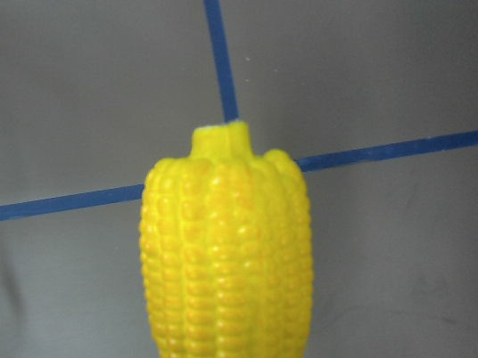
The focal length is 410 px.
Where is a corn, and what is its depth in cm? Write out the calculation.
Location: (225, 242)
Edges: (143, 279), (312, 271)
Apparent size = sqrt((312 - 143)**2 + (279 - 271)**2) = 169 px
Real size ~ 4.9 cm
Distance = focal length * real size / apparent size = 410 * 4.9 / 169 = 11.9 cm
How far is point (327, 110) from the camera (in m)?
0.27
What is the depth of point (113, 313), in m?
0.29
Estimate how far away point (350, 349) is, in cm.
28.5
